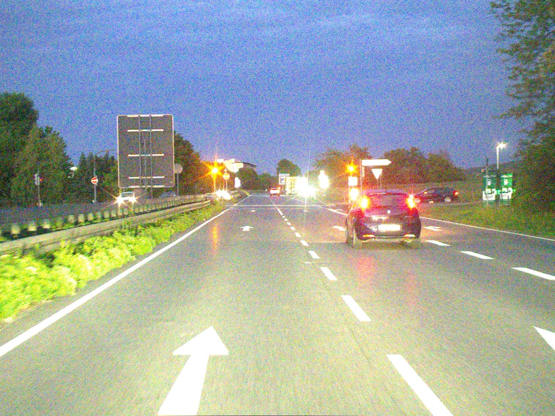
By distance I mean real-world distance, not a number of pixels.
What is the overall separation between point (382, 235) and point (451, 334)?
52.3 ft

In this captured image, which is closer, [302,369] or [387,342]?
[302,369]

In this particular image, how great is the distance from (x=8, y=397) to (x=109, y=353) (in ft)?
8.08

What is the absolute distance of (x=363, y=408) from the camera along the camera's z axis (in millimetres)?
8317

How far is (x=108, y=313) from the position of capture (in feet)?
47.7

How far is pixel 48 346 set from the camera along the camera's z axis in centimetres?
1149

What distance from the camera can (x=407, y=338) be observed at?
12.4m

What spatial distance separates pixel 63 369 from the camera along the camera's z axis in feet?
33.5

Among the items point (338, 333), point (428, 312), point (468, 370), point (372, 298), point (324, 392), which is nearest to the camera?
point (324, 392)

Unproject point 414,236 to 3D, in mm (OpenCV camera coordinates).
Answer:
(3284, 672, 28637)

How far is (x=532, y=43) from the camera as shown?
45.4 meters

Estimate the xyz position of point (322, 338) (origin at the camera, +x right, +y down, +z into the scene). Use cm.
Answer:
(46, 134, 1230)

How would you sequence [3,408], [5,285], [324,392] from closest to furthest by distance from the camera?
1. [3,408]
2. [324,392]
3. [5,285]

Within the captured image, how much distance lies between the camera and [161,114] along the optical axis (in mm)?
53721

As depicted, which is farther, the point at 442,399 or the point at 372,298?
the point at 372,298

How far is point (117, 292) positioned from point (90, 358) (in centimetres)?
666

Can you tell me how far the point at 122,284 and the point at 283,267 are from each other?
16.2ft

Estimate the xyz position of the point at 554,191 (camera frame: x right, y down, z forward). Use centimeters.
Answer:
(1133, -66, 4881)

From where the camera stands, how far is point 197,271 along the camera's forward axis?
21.7m

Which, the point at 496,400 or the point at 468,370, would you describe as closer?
the point at 496,400

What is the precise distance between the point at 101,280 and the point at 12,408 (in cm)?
1101

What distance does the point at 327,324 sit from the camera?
532 inches

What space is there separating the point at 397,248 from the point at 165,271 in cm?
1013
